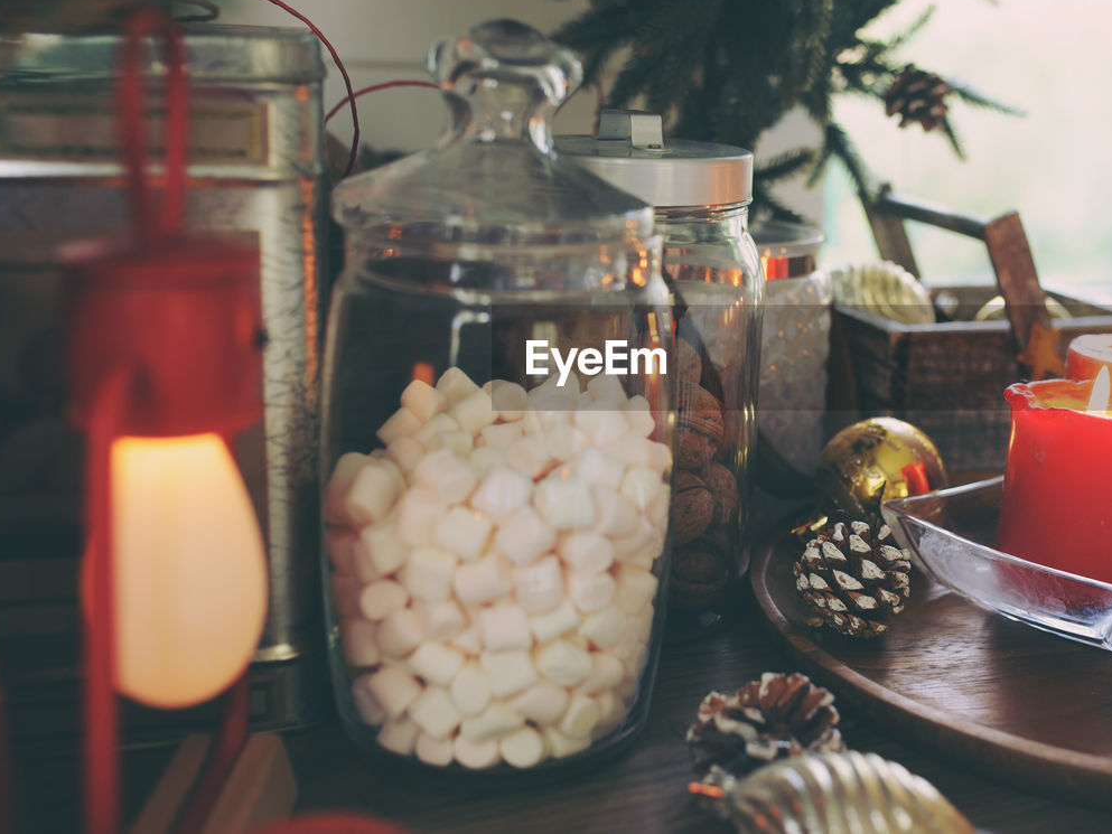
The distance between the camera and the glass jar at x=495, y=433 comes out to 47.1 centimeters.
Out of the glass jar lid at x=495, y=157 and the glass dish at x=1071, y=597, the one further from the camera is the glass dish.
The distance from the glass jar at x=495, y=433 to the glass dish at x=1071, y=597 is 24.9 centimeters.
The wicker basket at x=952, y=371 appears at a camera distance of 72.8 centimeters.
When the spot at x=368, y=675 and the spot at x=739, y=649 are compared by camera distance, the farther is the spot at x=739, y=649.
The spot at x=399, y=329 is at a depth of 47.0 centimeters.
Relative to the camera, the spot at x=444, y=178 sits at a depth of 44.8 centimeters.
